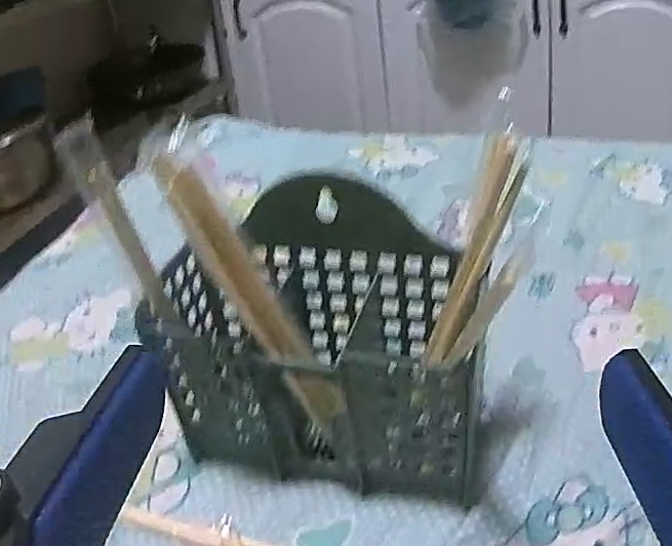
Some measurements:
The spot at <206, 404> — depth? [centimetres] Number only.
34.9
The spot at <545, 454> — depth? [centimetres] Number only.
34.1
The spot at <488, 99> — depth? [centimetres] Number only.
144.6
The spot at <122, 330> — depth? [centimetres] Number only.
49.6
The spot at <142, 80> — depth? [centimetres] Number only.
142.7
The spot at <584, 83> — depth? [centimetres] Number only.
133.7
